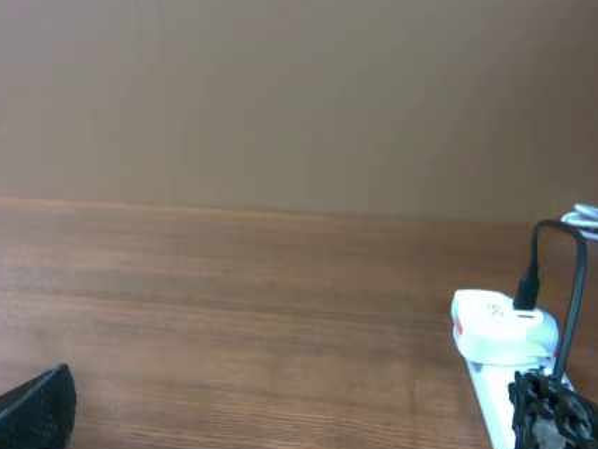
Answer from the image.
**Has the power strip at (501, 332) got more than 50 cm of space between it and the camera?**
No.

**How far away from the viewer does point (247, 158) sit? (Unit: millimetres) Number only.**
616

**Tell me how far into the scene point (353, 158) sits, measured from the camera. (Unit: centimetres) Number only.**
60.4

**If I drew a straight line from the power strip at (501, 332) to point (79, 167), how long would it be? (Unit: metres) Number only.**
0.575

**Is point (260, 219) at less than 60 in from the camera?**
Yes.

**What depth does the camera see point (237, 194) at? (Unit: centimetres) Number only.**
63.9

